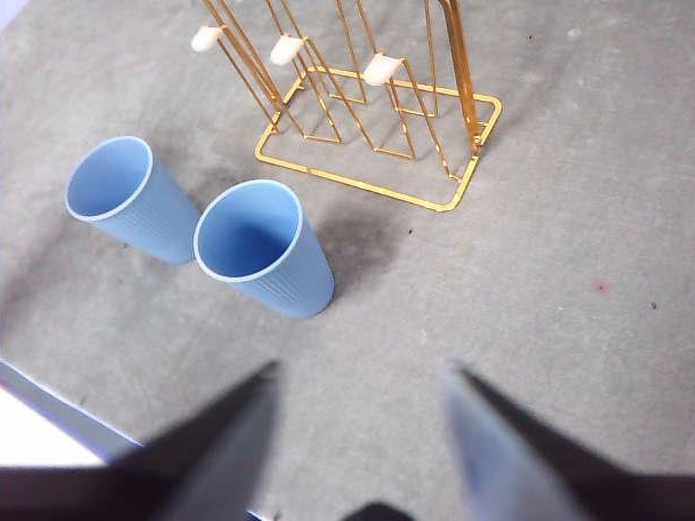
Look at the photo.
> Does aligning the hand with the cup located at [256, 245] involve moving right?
no
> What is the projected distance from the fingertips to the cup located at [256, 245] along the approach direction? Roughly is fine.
approximately 28cm
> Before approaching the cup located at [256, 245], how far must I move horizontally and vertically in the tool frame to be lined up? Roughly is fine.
9cm to the left and 6cm down
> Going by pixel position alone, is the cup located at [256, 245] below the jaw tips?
no
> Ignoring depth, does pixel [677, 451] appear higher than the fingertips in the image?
no
